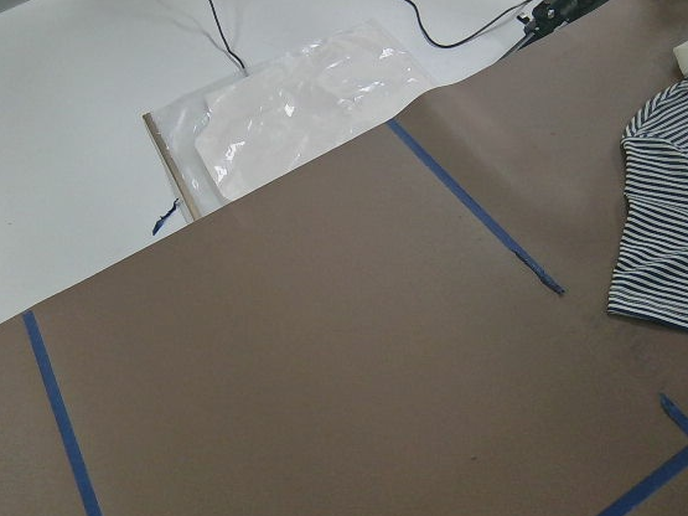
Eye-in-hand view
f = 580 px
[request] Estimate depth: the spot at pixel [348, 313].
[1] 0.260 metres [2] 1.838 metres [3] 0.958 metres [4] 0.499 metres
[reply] [4]
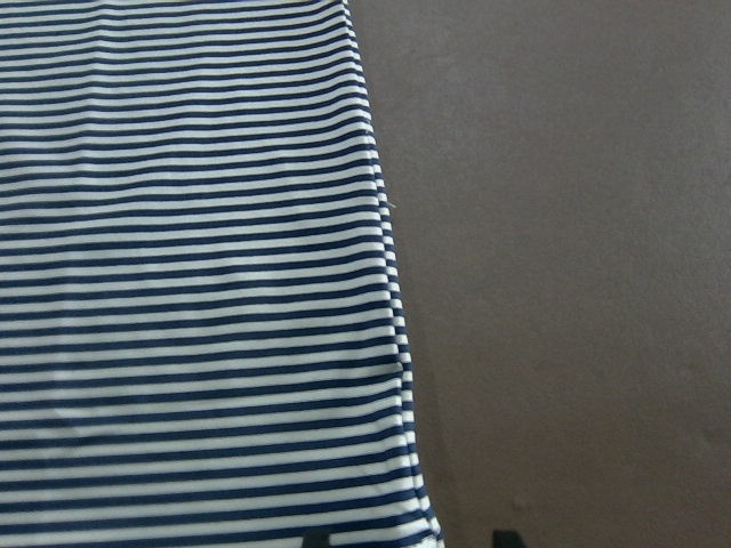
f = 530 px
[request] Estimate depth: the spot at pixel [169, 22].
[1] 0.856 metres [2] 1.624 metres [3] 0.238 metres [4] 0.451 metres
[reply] [3]
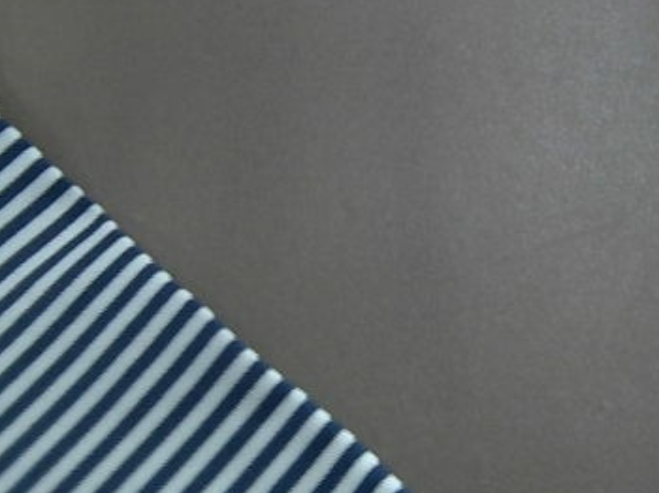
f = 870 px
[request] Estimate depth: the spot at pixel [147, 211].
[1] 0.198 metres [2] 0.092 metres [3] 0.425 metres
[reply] [1]
